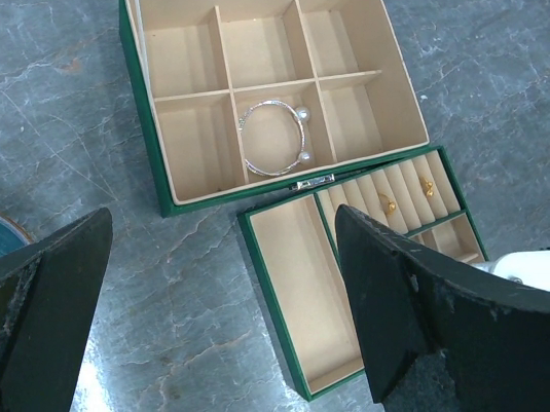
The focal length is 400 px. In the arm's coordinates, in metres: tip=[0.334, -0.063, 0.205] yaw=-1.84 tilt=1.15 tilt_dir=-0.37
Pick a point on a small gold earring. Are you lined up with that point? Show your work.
Small gold earring: pixel (391, 206)
Spot straight below the gripper: (173, 247)
Error right in the picture ~ 0.191 m
Error up in the picture ~ 0.036 m
Picture right, in the arm's axes = (cos(yaw), sin(yaw)) = (cos(-1.84), sin(-1.84)) = (-0.266, -0.964)
Picture up, in the arm's axes = (-sin(yaw), cos(yaw)) = (0.964, -0.266)
Move = error right * picture right + error up * picture up = 0.191 * (-0.266, -0.964) + 0.036 * (0.964, -0.266) = (-0.016, -0.194) m
New position = tip + move = (0.334, -0.063) + (-0.016, -0.194) = (0.318, -0.257) m
Length of the move = sqrt((-0.016)**2 + (-0.194)**2) = 0.195 m
Lined up (within 0.02 m)? 0.195 >= 0.02, so no
